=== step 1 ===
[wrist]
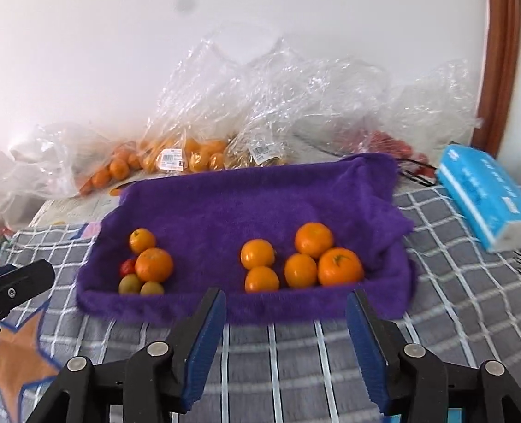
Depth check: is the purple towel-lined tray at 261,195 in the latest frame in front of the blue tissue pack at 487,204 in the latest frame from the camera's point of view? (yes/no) no
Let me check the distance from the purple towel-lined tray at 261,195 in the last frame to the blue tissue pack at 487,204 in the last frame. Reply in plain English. Measured in 3D, the distance from the purple towel-lined tray at 261,195 in the last frame to the blue tissue pack at 487,204 in the last frame is 29.1cm.
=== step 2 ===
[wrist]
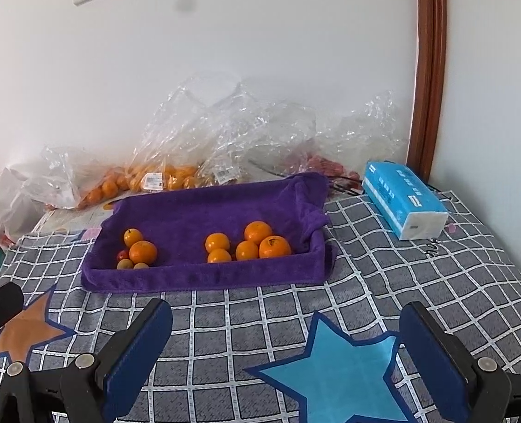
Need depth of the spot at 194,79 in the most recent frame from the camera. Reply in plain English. Relative to the camera, the spot at 194,79 in the most recent frame sits at a depth of 56.8cm.
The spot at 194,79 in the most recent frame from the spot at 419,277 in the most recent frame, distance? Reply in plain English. The vector from the spot at 194,79 in the most recent frame to the spot at 419,277 in the most recent frame has a length of 57.2cm.
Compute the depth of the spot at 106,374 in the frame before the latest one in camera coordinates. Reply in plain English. In camera coordinates, the spot at 106,374 in the frame before the latest one has a depth of 6.6cm.
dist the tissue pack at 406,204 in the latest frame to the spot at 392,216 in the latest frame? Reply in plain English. The actual distance between the tissue pack at 406,204 in the latest frame and the spot at 392,216 in the latest frame is close to 3.6cm.
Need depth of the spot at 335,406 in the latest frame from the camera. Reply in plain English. The spot at 335,406 in the latest frame sits 20.8cm from the camera.
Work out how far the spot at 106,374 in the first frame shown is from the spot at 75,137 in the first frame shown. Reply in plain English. The distance of the spot at 106,374 in the first frame shown from the spot at 75,137 in the first frame shown is about 42.9cm.
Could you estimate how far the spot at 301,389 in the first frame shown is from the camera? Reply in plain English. By my estimate, the spot at 301,389 in the first frame shown is 19.1cm from the camera.
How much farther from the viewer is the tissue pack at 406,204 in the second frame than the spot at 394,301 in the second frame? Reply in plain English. The difference in camera distance, the tissue pack at 406,204 in the second frame minus the spot at 394,301 in the second frame, is 7.1cm.
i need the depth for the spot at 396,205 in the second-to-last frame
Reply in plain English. The depth of the spot at 396,205 in the second-to-last frame is 34.3cm.
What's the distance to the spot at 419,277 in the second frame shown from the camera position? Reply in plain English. In camera coordinates, the spot at 419,277 in the second frame shown has a depth of 32.6cm.
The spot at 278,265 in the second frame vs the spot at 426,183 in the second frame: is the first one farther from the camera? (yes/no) no
